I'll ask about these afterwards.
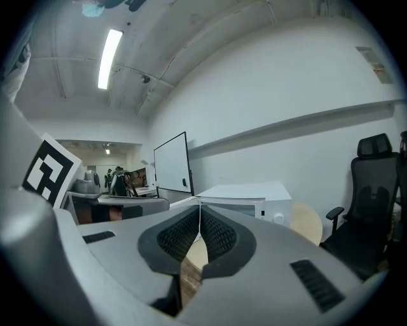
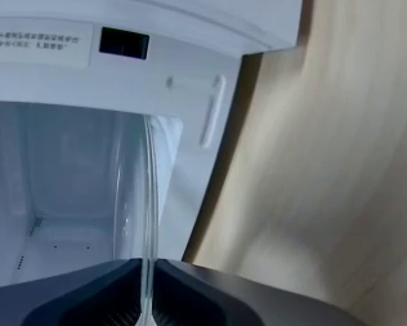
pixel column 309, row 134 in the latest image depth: 0.10 meters.
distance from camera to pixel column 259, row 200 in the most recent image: 0.13 meters.
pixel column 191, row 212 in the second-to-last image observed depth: 0.09 meters.
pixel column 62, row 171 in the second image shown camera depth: 0.31 meters.
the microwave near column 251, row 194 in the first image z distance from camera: 0.38 meters.
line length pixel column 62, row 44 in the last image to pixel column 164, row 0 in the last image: 0.05 meters.
